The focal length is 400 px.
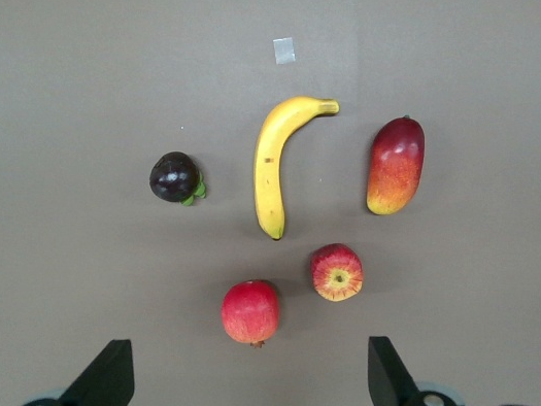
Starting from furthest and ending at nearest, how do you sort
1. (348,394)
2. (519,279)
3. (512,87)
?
(348,394) > (519,279) > (512,87)

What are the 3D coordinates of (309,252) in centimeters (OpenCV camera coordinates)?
(5.3, 6.7, 54.2)

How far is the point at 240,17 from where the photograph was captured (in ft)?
1.602

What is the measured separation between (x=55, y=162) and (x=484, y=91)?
0.564 m

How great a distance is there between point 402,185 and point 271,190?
6.15 inches

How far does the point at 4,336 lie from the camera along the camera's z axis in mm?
586

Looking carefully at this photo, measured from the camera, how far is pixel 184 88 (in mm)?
508

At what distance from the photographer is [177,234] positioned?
545 millimetres

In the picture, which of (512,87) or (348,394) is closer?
(512,87)

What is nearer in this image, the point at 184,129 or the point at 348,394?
the point at 184,129

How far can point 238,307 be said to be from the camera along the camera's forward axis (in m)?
0.491

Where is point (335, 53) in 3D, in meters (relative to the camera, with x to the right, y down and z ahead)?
(0.081, -0.187, 0.492)

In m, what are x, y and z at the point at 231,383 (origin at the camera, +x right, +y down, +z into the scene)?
(-0.057, 0.263, 0.585)

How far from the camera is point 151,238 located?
21.57 inches

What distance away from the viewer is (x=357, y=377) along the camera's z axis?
575 millimetres

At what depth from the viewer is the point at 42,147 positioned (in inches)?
20.87

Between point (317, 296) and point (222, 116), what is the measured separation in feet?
0.900

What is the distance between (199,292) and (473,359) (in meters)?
0.399

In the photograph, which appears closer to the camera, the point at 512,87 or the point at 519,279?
the point at 512,87

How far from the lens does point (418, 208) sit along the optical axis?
523 millimetres

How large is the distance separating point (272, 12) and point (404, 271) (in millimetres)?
378

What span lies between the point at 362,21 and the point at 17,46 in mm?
437

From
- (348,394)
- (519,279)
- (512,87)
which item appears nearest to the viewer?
(512,87)
